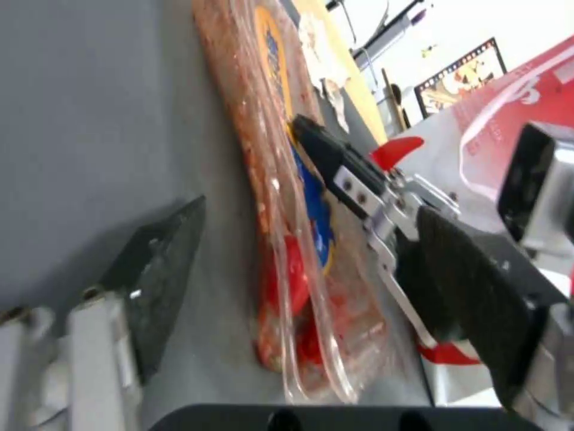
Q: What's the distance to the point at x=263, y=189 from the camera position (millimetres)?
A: I'd estimate 134 millimetres.
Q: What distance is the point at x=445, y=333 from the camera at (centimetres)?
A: Estimated at 14.4 centimetres.
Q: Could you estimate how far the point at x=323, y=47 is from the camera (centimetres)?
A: The depth is 36.9 centimetres.
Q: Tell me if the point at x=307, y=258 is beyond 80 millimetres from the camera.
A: yes
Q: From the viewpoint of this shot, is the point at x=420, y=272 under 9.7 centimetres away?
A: no
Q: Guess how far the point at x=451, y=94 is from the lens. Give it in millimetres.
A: I'd say 1407 millimetres.
